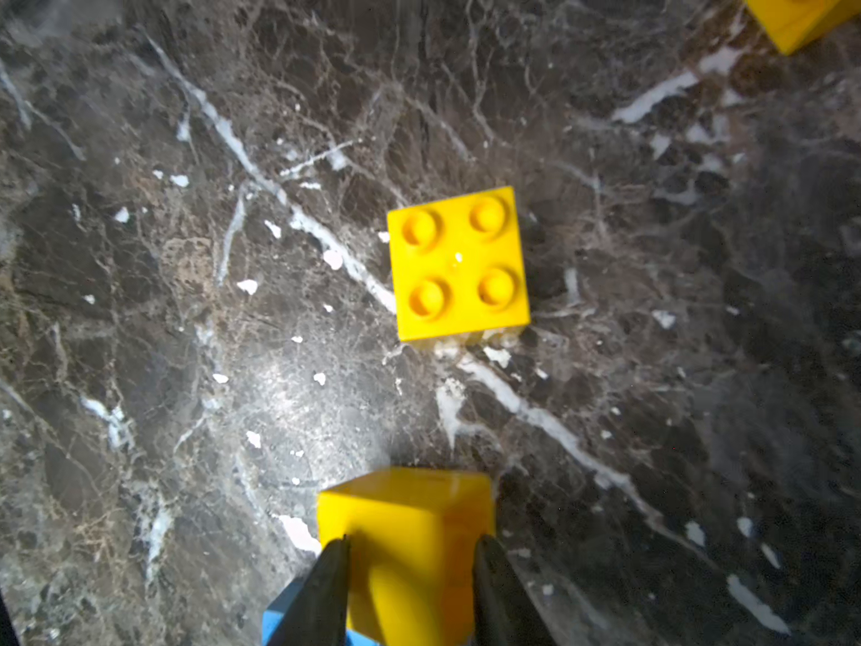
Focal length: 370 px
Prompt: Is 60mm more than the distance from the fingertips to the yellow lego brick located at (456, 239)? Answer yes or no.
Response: No.

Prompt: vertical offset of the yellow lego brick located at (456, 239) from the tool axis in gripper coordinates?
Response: Up: 68mm.

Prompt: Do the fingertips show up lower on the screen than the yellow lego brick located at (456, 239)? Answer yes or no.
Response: Yes.

